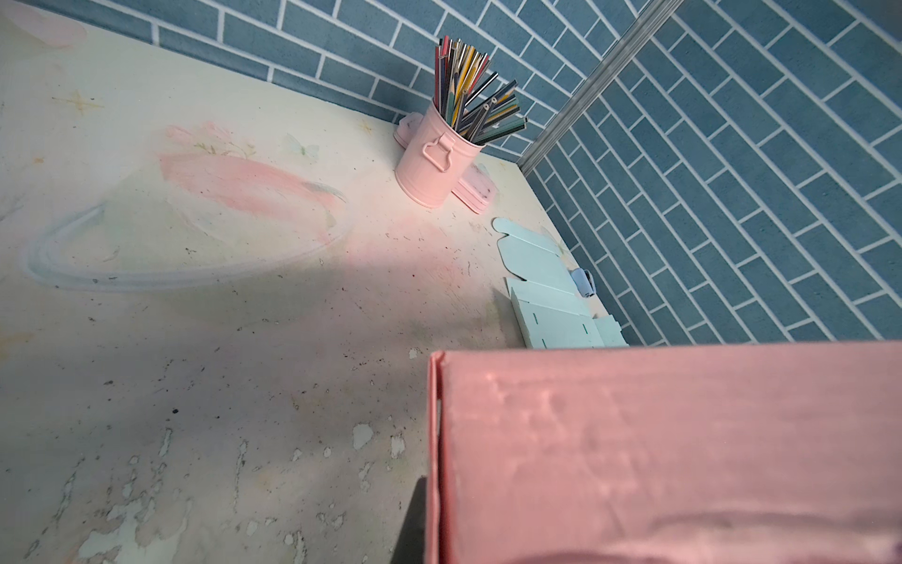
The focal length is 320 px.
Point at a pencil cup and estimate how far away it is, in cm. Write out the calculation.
Position in the image: (437, 159)
Edges: (407, 195), (453, 130)
Apparent size = √((453 − 407)² + (195 − 130)²) = 80 px
True size ≈ 11.3 cm
Depth = focal length × true size / apparent size = 320 × 11.3 / 80 = 45.2 cm
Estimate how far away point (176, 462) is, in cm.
20.8
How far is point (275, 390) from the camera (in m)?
0.26
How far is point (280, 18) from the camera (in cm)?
41.4
